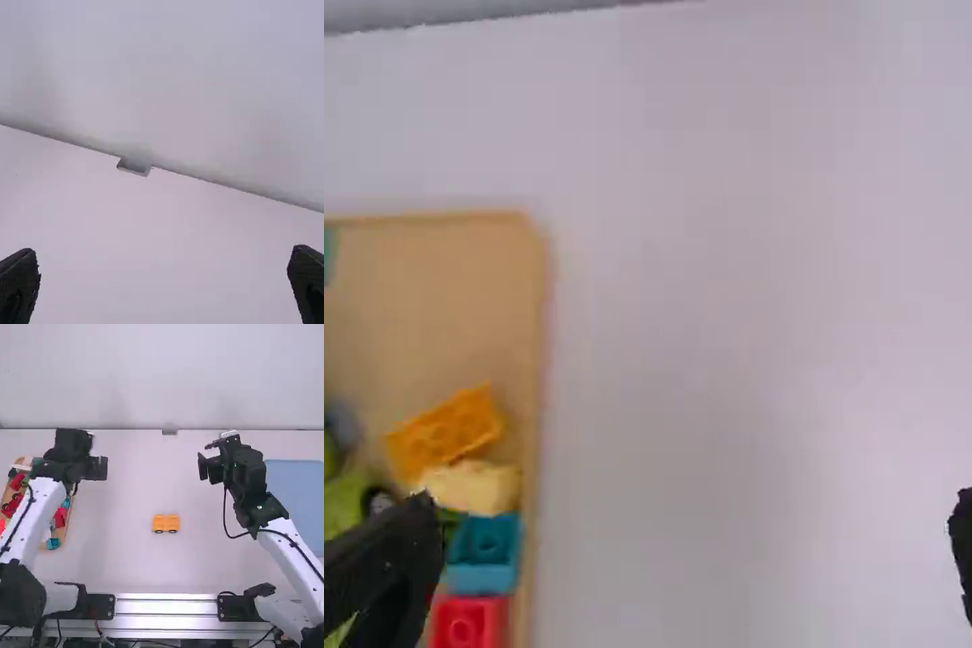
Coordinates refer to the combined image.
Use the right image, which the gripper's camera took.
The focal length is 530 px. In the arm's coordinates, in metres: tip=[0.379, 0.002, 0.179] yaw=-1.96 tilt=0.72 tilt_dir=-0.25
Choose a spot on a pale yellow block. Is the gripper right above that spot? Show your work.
Pale yellow block: at (471, 486)
Where the gripper would land: (743, 485)
Error right in the image ≈ -0.142 m
Error up in the image ≈ -0.001 m
Image right, in the arm's axes = (cos(yaw), sin(yaw)) = (cos(-1.96), sin(-1.96)) = (-0.379, -0.925)
Image up, in the arm's axes = (-sin(yaw), cos(yaw)) = (0.925, -0.379)
Move = error right × image right + error up × image up = -0.142 × (-0.379, -0.925) + (-0.001) × (0.925, -0.379) = (0.053, 0.132) m
Goal = tip + move = (0.379, 0.002) + (0.053, 0.132) = (0.432, 0.134) m
Distance to move = √(0.053² + 0.132²) = 0.142 m
Lined up (within 0.02 m)? 0.142 ≥ 0.02, so no
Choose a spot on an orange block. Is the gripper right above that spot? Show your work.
Orange block: at (443, 432)
Where the gripper would land: (743, 485)
Error right in the image ≈ -0.166 m
Error up in the image ≈ 0.028 m
Image right, in the arm's axes = (cos(yaw), sin(yaw)) = (cos(-1.96), sin(-1.96)) = (-0.379, -0.925)
Image up, in the arm's axes = (-sin(yaw), cos(yaw)) = (0.925, -0.379)
Move = error right × image right + error up × image up = -0.166 × (-0.379, -0.925) + 0.028 × (0.925, -0.379) = (0.089, 0.143) m
Goal = tip + move = (0.379, 0.002) + (0.089, 0.143) = (0.468, 0.145) m
Distance to move = √(0.089² + 0.143²) = 0.168 m
Lined up (within 0.02 m)? 0.168 ≥ 0.02, so no
